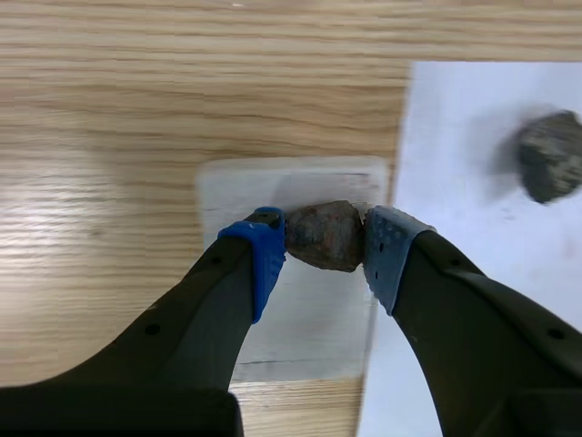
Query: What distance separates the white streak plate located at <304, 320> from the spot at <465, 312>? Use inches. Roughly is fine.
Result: 3
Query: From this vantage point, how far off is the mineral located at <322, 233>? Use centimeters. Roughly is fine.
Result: 13
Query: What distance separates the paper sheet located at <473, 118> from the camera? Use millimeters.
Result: 119
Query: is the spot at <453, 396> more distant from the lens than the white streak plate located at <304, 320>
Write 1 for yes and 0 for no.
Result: 0
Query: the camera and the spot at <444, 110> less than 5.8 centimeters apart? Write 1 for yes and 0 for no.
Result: 0
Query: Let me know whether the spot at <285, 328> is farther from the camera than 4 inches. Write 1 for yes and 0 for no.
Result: 1
